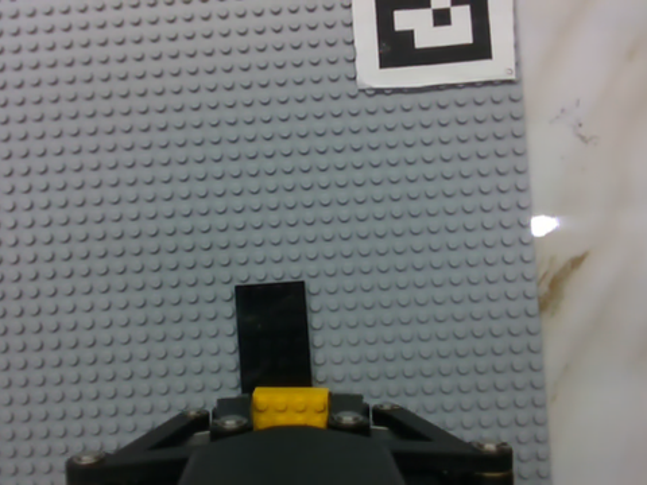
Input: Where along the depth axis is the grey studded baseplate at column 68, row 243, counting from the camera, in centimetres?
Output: Around 27.2 centimetres.
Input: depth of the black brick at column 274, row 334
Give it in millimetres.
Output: Somewhere near 272 millimetres.
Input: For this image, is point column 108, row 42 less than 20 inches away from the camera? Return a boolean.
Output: true
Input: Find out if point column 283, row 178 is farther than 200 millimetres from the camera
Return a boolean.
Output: true
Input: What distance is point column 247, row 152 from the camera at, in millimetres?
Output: I'd estimate 273 millimetres.
